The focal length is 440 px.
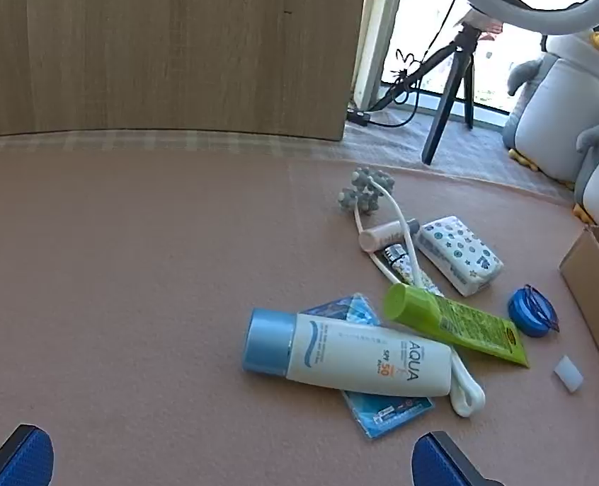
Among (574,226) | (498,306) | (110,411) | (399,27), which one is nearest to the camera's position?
(110,411)

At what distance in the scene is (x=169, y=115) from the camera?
48.7cm

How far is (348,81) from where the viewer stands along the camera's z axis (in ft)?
1.625

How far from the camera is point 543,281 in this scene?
41.9cm

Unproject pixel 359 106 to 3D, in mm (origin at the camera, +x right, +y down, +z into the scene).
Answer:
(92, -202, 620)

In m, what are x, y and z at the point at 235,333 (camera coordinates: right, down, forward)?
(-0.045, 0.065, 0.304)

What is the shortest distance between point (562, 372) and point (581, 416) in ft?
0.145

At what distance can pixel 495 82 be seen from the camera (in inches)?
26.30

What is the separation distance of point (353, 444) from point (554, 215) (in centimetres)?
45.1

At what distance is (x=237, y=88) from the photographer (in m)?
0.482

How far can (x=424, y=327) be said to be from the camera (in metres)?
0.292

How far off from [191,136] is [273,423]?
0.354 meters

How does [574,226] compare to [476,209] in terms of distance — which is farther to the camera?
[574,226]

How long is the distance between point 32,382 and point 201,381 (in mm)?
118

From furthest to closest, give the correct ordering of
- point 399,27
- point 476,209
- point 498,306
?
1. point 399,27
2. point 476,209
3. point 498,306

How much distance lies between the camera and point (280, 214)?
1.345ft

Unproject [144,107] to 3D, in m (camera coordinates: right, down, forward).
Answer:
(-0.176, -0.165, 0.474)

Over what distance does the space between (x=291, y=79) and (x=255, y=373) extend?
34.5cm

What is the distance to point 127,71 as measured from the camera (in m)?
0.446

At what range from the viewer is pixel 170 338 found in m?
0.291

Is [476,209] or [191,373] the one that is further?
[476,209]

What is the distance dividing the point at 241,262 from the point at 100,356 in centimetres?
13.8

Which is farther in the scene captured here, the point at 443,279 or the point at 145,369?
the point at 443,279
